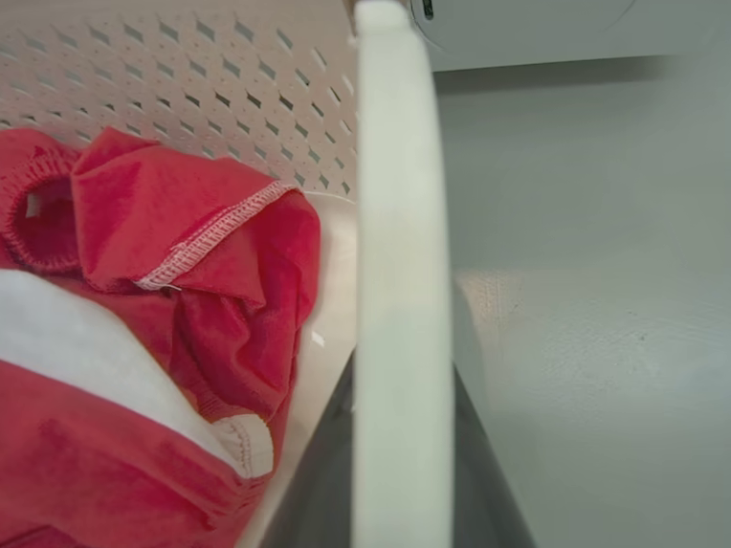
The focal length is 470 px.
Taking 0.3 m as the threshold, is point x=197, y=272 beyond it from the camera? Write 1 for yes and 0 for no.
0

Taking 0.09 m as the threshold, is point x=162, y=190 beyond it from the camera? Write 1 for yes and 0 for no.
1

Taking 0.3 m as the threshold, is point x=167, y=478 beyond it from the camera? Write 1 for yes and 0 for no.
0

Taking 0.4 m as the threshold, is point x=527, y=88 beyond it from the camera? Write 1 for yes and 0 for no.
0

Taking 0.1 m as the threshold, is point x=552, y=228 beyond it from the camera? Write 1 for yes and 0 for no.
1

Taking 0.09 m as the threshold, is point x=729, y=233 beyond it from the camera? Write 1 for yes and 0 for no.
1

